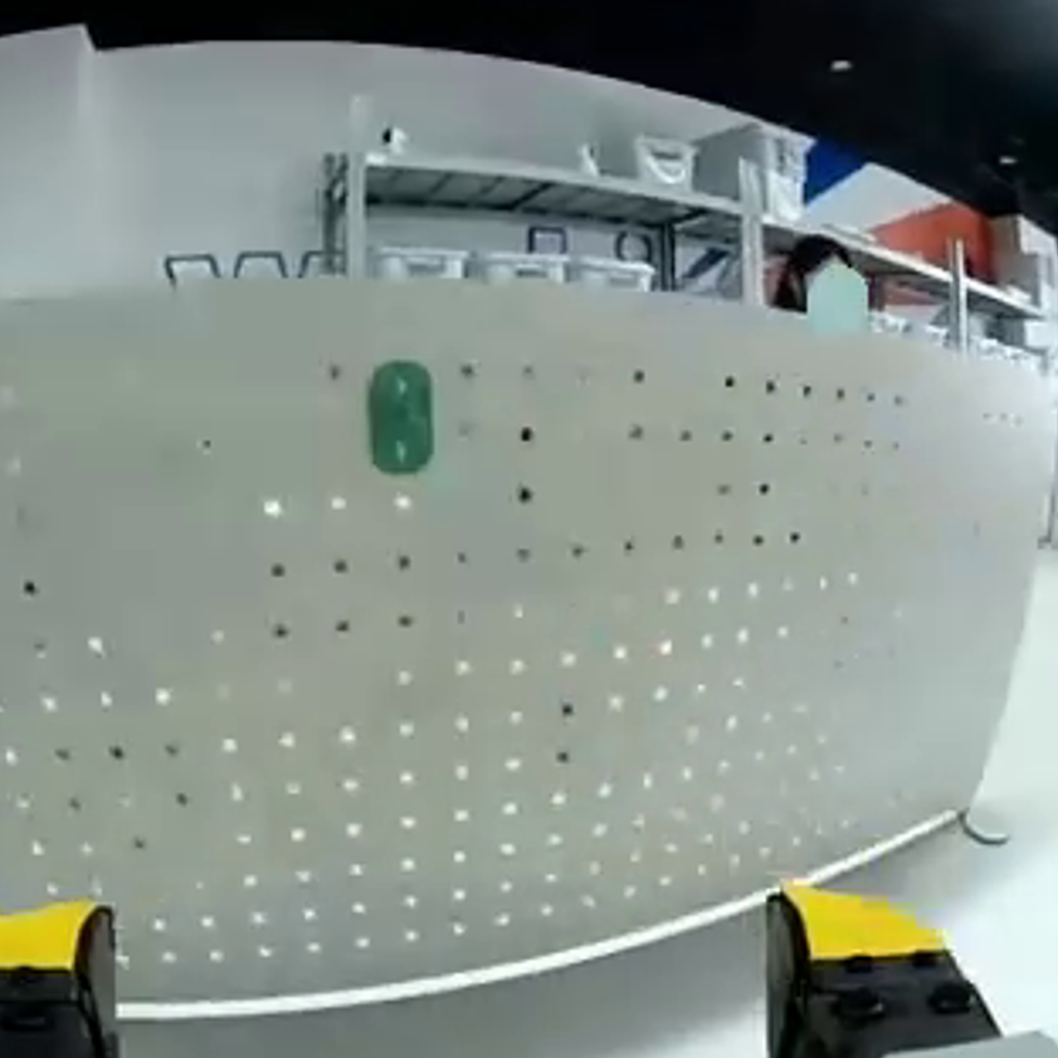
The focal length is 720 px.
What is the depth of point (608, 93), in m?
2.644
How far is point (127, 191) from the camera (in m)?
2.240
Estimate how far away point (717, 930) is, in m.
0.395
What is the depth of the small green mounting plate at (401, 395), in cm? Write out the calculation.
Physical span: about 4.4 cm
Edge pixels: (400, 361), (400, 473)
Span in pixels = 473 - 361 = 112 px
Distance from the camera = focal length * physical span / span in pixels = 720 * 4.4 / 112 = 28.3 cm
